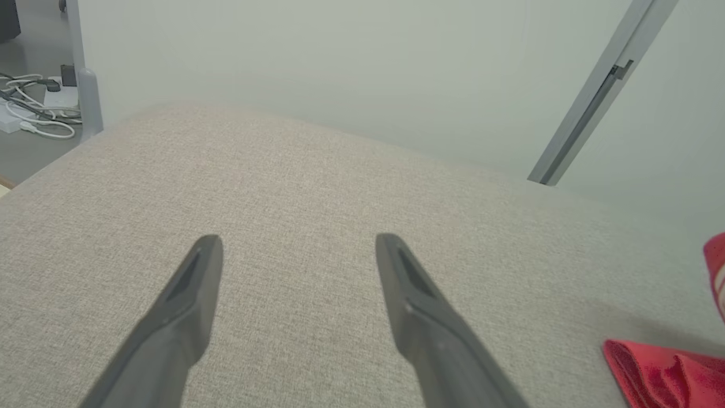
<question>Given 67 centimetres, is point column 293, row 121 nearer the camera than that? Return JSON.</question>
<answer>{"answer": true}</answer>
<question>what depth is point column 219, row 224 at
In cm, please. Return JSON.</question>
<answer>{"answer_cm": 28.5}</answer>
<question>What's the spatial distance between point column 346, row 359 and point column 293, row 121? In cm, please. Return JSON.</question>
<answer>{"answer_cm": 36.2}</answer>
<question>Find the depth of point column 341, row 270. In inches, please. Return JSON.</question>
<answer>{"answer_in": 10.9}</answer>
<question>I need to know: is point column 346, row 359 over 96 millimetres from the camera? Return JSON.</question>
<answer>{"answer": true}</answer>
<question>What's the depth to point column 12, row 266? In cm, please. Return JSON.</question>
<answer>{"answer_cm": 21.1}</answer>
